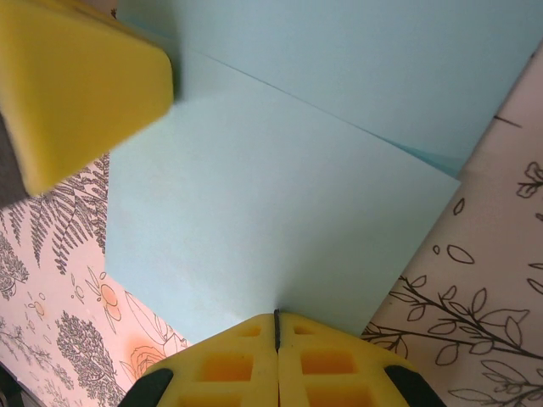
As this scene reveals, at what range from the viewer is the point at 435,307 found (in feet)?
0.227

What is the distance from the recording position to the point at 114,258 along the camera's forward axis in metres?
0.129

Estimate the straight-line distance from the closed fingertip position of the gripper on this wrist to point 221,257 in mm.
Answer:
26

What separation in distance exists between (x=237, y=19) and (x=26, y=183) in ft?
0.179

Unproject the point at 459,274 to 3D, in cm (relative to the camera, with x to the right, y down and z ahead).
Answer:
(3.7, 1.4, 6.5)

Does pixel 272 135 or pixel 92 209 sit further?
pixel 92 209

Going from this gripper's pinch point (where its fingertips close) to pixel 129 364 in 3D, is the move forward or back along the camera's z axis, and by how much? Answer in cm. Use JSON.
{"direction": "forward", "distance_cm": 5.6}

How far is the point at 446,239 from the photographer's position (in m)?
0.064

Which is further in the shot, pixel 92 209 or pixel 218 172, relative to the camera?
pixel 92 209

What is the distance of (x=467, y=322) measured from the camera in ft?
0.219

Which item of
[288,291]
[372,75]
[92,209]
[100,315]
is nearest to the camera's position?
[372,75]

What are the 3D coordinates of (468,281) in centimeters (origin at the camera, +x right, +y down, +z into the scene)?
(3.8, 1.5, 6.4)

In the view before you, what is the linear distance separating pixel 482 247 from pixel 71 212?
0.143 metres

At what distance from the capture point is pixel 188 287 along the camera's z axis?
0.110m

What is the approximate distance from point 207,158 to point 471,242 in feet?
0.211

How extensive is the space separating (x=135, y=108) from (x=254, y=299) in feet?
0.194

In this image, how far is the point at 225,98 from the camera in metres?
0.080

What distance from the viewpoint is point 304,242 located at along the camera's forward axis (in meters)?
0.080

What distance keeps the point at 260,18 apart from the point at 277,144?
1.06 inches

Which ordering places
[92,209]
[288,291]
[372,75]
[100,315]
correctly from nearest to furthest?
1. [372,75]
2. [288,291]
3. [92,209]
4. [100,315]

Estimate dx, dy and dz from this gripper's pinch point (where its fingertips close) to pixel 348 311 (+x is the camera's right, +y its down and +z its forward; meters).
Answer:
(0.017, -0.010, -0.014)

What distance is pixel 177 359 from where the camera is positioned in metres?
0.066

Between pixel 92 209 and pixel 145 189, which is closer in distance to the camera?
pixel 145 189

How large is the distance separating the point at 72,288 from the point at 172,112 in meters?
0.115

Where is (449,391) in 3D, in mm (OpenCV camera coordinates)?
(39, 42, 73)

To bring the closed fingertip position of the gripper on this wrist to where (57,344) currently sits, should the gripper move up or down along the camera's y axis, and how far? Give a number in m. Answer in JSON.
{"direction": "down", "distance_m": 0.046}

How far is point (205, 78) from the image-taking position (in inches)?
3.21
